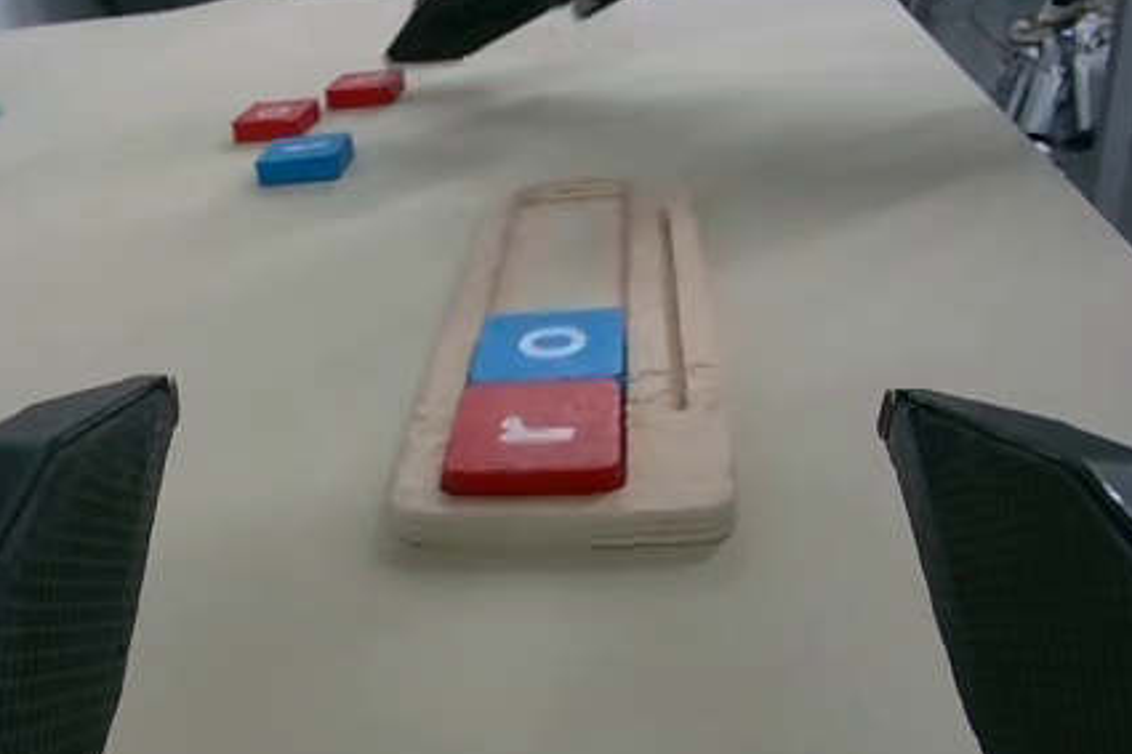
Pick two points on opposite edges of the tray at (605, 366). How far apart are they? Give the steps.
Actual size ≈ 5.8 cm
Endpoints: (432, 366), (720, 366)
Size in pixels = 720 - 432 = 288 px
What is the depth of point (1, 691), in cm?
6.4
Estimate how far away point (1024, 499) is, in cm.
7.8
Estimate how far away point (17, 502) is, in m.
0.069
